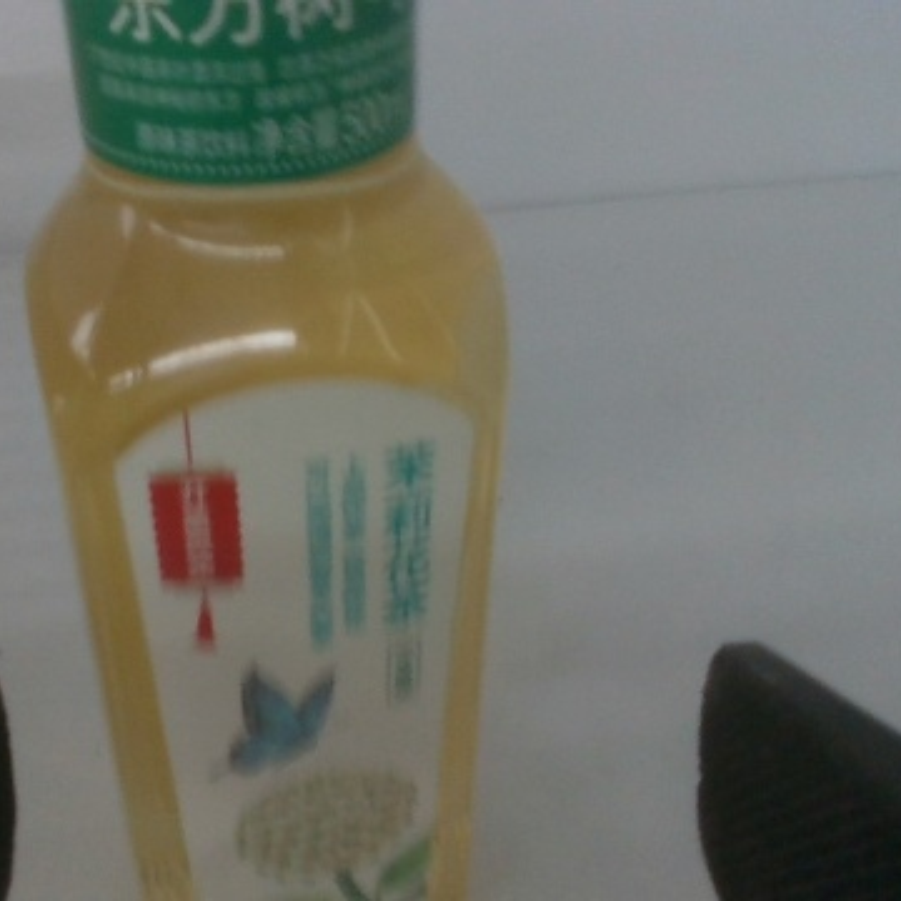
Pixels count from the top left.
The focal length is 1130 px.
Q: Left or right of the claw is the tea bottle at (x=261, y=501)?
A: left
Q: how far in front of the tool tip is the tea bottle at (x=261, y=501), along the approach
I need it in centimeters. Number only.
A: 2.2
